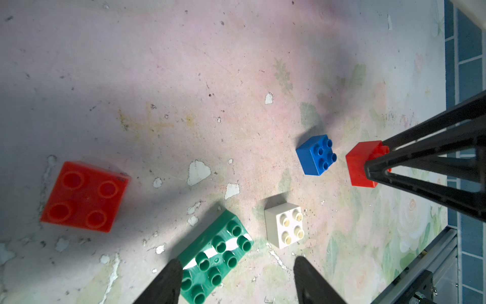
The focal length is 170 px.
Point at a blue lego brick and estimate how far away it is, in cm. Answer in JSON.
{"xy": [316, 155], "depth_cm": 17.3}
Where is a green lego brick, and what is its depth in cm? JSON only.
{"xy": [213, 254], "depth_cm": 12.8}
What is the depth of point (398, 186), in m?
0.142
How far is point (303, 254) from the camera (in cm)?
19.8
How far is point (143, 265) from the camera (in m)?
0.124
